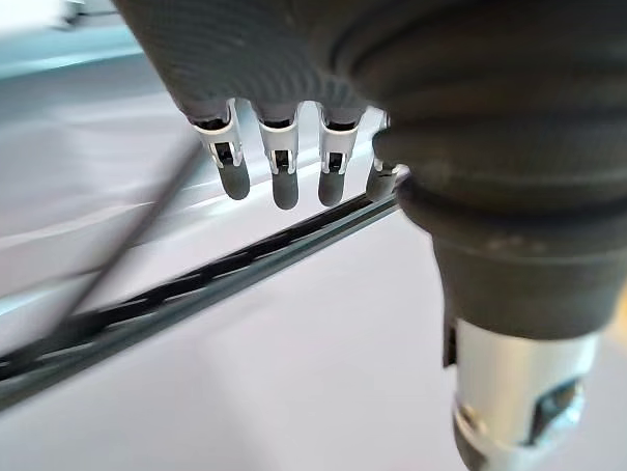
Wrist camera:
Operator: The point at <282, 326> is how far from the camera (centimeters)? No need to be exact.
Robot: 55 cm
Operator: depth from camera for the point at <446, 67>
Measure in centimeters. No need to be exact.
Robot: 6 cm
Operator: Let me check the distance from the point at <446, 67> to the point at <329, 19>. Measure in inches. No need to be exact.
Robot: 1 in
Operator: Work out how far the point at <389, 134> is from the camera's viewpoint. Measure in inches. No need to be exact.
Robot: 3 in
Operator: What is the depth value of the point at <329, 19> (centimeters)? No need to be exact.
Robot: 7 cm
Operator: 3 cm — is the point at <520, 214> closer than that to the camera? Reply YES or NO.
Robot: NO
